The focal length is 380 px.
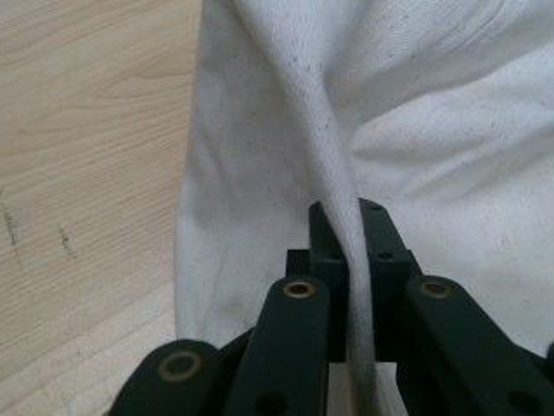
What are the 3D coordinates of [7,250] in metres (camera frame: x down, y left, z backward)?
(0.019, 0.122, -0.179)

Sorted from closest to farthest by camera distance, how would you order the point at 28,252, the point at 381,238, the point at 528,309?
the point at 381,238 → the point at 528,309 → the point at 28,252

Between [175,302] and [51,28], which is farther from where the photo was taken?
[51,28]

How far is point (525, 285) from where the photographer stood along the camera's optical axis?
5.97 inches

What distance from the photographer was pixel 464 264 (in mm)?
155

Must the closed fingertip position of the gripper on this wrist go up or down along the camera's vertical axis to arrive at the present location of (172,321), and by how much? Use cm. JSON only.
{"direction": "down", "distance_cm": 4.1}

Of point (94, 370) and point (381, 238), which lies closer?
point (381, 238)

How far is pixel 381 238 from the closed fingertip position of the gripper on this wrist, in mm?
30

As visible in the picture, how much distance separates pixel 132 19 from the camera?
213mm

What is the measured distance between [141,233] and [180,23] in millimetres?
118

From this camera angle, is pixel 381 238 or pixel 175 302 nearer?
pixel 381 238

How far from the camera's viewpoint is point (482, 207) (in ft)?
0.519

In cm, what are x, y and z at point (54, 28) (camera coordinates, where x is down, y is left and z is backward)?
(-9.8, 12.2, -21.4)

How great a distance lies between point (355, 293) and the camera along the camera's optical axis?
77 mm

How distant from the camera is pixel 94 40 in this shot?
0.690ft

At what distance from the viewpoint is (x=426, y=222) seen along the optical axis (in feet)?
0.522

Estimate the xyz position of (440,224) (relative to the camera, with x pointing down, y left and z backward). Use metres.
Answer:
(0.007, -0.071, -0.159)

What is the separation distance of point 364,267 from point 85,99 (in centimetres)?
18.2

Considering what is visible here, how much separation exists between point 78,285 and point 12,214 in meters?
0.049

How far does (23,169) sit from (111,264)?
0.068 m

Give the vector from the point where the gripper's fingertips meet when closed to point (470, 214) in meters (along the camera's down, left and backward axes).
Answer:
(-0.005, -0.066, -0.046)

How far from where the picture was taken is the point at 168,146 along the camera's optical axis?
0.188m

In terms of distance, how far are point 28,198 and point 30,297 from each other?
0.047 m

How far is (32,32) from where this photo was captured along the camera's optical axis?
215mm

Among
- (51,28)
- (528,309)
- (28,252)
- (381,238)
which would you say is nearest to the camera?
(381,238)

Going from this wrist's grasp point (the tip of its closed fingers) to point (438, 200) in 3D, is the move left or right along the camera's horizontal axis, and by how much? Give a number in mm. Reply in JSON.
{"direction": "right", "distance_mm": 52}

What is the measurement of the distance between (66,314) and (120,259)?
0.103ft
